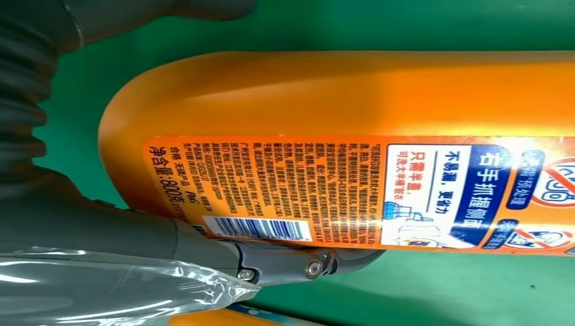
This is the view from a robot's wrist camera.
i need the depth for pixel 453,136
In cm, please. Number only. 7.9
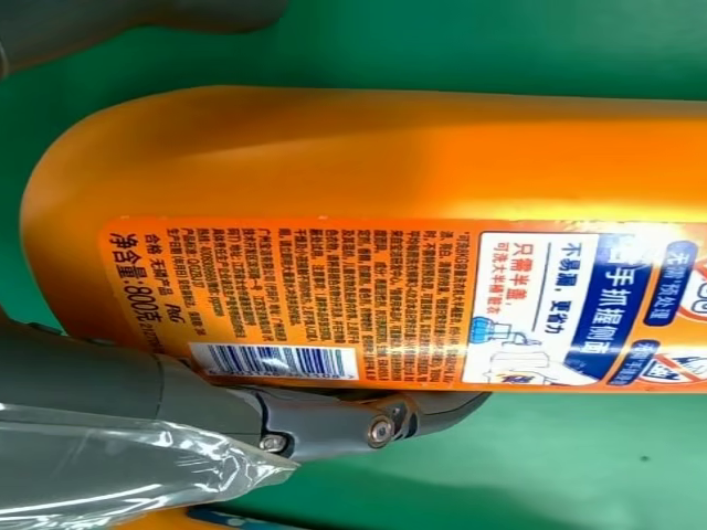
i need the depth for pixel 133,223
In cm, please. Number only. 9.4
